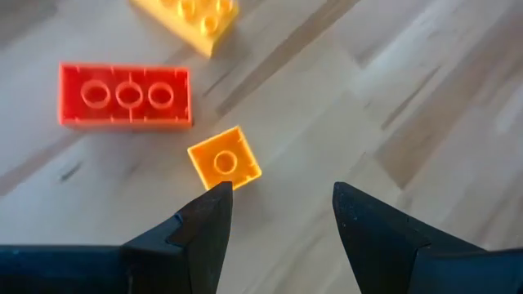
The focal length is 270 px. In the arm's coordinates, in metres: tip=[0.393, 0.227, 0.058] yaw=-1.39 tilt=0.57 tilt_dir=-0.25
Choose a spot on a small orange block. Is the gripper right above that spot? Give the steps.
Small orange block: at (225, 160)
Going straight down, the gripper lands at: (252, 194)
Gap right in the picture ≈ -0.021 m
Gap up in the picture ≈ 0.019 m
Picture right, in the arm's axes = (cos(yaw), sin(yaw)) = (cos(-1.39), sin(-1.39)) = (0.180, -0.984)
Picture up, in the arm's axes = (-sin(yaw), cos(yaw)) = (0.984, 0.180)
Move = gap right · picture right + gap up · picture up = -0.021 · (0.180, -0.984) + 0.019 · (0.984, 0.180) = (0.015, 0.024) m
Goal = tip + move = (0.393, 0.227) + (0.015, 0.024) = (0.408, 0.251) m
Length of the move = √(0.015² + 0.024²) = 0.028 m
Lined up (within 0.02 m)? 0.028 ≥ 0.02, so no
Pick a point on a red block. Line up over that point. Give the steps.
Red block: at (125, 95)
Going straight down, the gripper lands at: (252, 194)
Gap right in the picture ≈ -0.076 m
Gap up in the picture ≈ 0.053 m
Picture right, in the arm's axes = (cos(yaw), sin(yaw)) = (cos(-1.39), sin(-1.39)) = (0.180, -0.984)
Picture up, in the arm's axes = (-sin(yaw), cos(yaw)) = (0.984, 0.180)
Move = gap right · picture right + gap up · picture up = -0.076 · (0.180, -0.984) + 0.053 · (0.984, 0.180) = (0.038, 0.084) m
Goal = tip + move = (0.393, 0.227) + (0.038, 0.084) = (0.431, 0.311) m
Length of the move = √(0.038² + 0.084²) = 0.092 m
Lined up already (within 0.02 m)? 0.092 ≥ 0.02, so no
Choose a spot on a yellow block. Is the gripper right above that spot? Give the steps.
Yellow block: at (192, 17)
Going straight down, the gripper lands at: (252, 194)
Gap right in the picture ≈ -0.042 m
Gap up in the picture ≈ 0.105 m
Picture right, in the arm's axes = (cos(yaw), sin(yaw)) = (cos(-1.39), sin(-1.39)) = (0.180, -0.984)
Picture up, in the arm's axes = (-sin(yaw), cos(yaw)) = (0.984, 0.180)
Move = gap right · picture right + gap up · picture up = -0.042 · (0.180, -0.984) + 0.105 · (0.984, 0.180) = (0.096, 0.060) m
Goal = tip + move = (0.393, 0.227) + (0.096, 0.060) = (0.489, 0.287) m
Length of the move = √(0.096² + 0.060²) = 0.113 m
Lined up (within 0.02 m)? 0.113 ≥ 0.02, so no
